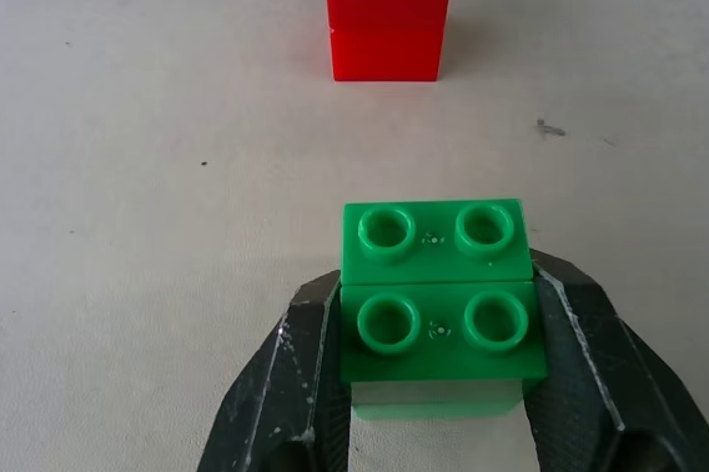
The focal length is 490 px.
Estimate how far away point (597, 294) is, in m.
0.074
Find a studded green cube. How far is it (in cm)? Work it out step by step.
Position in the image: (441, 335)
Endpoints: (438, 202), (445, 416)
Size in pixels = sqrt((445 - 438)^2 + (416 - 202)^2) = 214 px
True size: about 3.8 cm
Distance = focal length * true size / size in pixels = 490 * 3.8 / 214 = 8.7 cm
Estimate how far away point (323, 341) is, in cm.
7.1
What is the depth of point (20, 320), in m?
0.117
